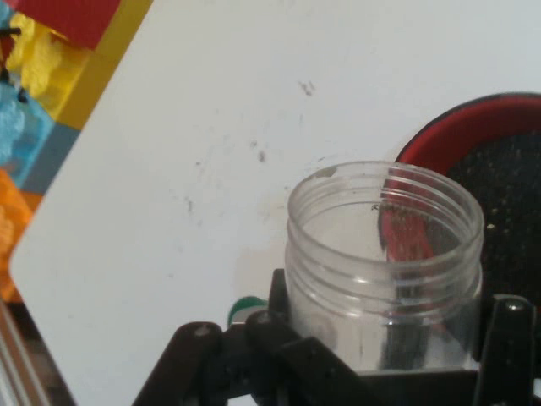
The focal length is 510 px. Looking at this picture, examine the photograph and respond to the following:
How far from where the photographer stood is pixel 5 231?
855mm

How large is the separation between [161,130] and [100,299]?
209 mm

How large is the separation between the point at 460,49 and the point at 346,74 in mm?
101

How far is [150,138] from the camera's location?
610 millimetres

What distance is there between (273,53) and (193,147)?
5.26 inches

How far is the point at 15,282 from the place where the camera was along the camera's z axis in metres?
0.702

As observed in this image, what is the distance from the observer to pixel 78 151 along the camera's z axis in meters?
0.688

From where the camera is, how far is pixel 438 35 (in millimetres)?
428

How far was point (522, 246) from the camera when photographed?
13.19 inches

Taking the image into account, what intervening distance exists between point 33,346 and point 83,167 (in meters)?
0.324

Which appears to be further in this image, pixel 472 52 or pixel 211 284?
pixel 211 284

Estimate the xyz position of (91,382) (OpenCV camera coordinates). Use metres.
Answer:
(-0.200, 0.201, 0.572)

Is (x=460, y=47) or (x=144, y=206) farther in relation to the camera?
(x=144, y=206)

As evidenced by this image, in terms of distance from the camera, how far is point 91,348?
23.02 inches

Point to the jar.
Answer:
(385, 263)

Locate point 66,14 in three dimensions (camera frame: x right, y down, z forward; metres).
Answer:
(-0.330, -0.299, 0.825)

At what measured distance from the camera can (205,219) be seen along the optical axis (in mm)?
531
